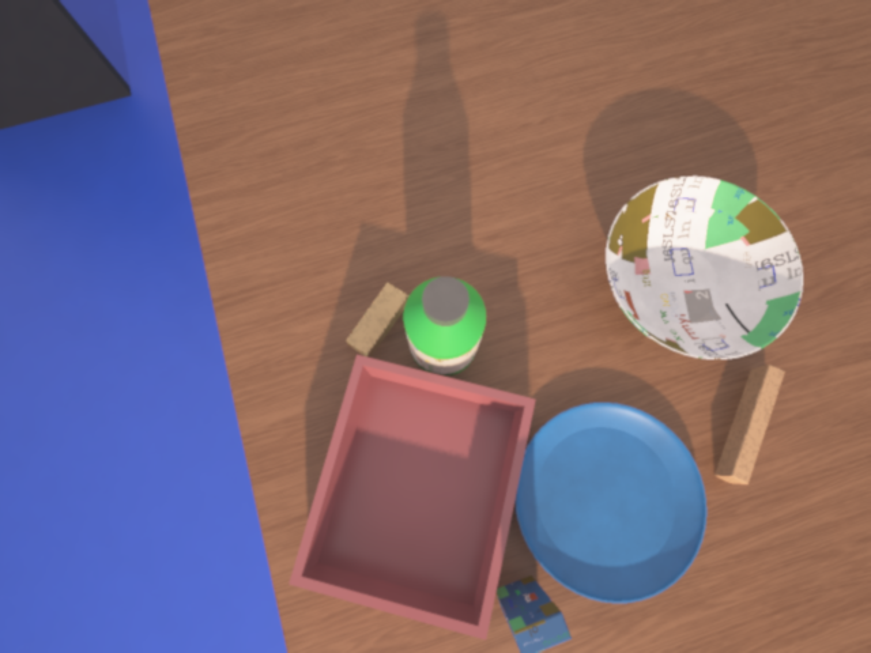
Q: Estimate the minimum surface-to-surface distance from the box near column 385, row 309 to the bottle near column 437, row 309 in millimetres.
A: 17
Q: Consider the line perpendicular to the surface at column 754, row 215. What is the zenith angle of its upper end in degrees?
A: 59
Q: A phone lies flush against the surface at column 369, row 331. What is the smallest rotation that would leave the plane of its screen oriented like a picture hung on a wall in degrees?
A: 90
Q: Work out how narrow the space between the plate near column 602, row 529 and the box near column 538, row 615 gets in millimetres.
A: 10
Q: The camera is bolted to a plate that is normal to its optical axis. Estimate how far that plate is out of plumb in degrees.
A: 76
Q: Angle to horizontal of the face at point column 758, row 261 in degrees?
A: 48
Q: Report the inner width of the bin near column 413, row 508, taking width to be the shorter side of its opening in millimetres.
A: 125
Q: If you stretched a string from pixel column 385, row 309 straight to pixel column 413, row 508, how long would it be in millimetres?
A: 165
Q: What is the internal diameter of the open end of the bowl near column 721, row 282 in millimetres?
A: 155
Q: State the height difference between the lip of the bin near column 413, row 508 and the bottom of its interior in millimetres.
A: 52
